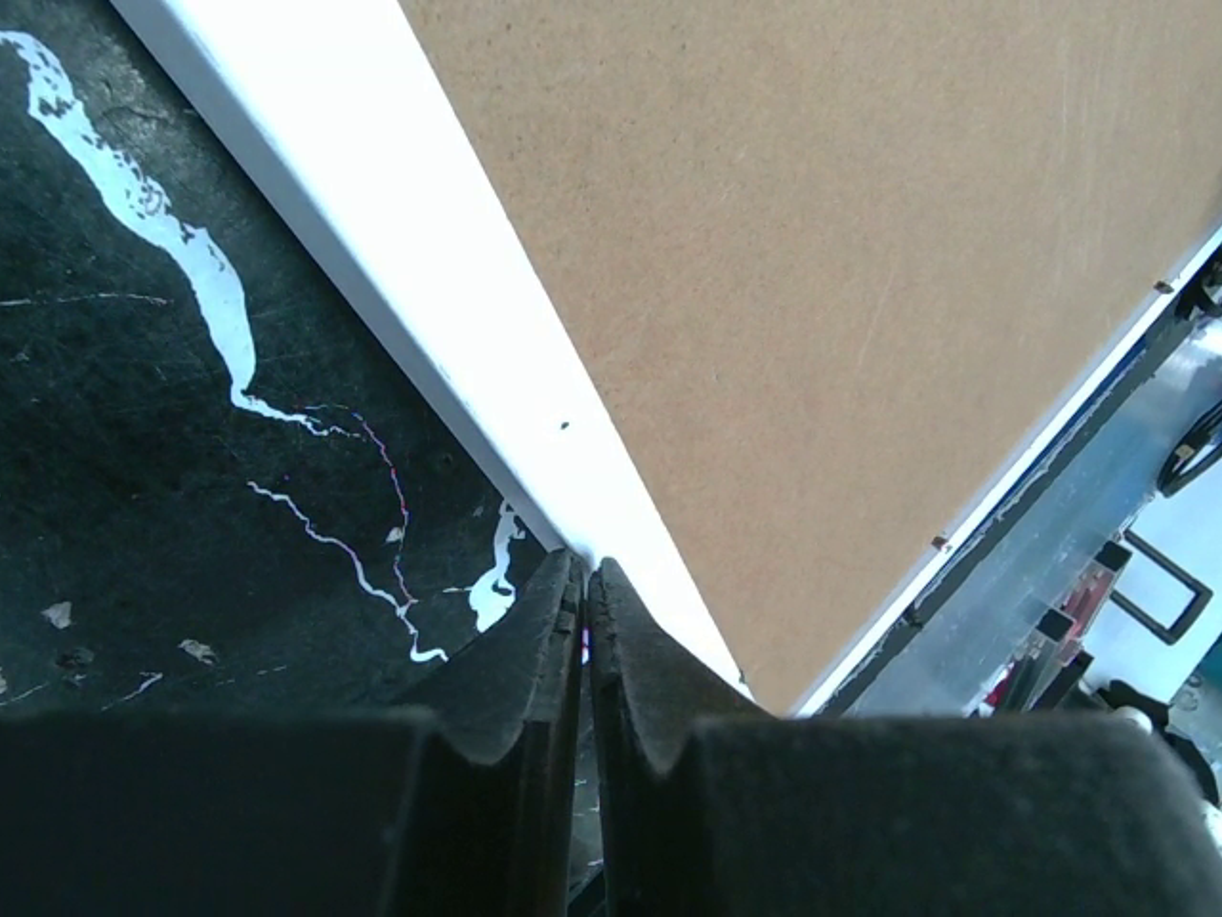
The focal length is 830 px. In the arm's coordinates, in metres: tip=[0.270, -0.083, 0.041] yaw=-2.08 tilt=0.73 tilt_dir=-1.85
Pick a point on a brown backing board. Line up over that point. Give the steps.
Brown backing board: at (856, 201)
Spot straight below the gripper: (500, 492)
Offset right in the image ~ 0.080 m
Offset up in the image ~ 0.043 m
Image right, in the arm's axes = (cos(yaw), sin(yaw)) = (cos(-2.08), sin(-2.08)) = (-0.487, -0.873)
Image up, in the arm's axes = (-sin(yaw), cos(yaw)) = (0.873, -0.487)
Move = offset right * image right + offset up * image up = 0.080 * (-0.487, -0.873) + 0.043 * (0.873, -0.487) = (-0.001, -0.091) m
New position = tip + move = (0.270, -0.083) + (-0.001, -0.091) = (0.269, -0.174) m
Distance to move = sqrt((-0.001)**2 + (-0.091)**2) = 0.091 m
Already lined up (within 0.02 m)? 0.091 >= 0.02, so no
